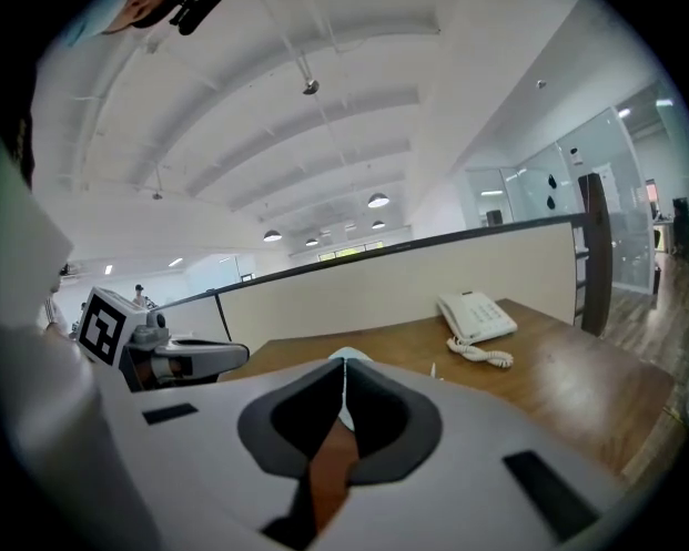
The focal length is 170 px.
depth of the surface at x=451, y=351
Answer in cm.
33.8 centimeters, roughly.
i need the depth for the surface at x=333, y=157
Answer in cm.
It's 350.1 centimeters away.
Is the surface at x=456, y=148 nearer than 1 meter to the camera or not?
no
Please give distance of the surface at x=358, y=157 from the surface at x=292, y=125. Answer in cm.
Somewhere around 178.1 centimeters.
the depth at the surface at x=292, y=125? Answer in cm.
Maybe 244.5 centimeters.
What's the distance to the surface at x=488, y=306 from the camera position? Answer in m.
It's 0.393 meters away.
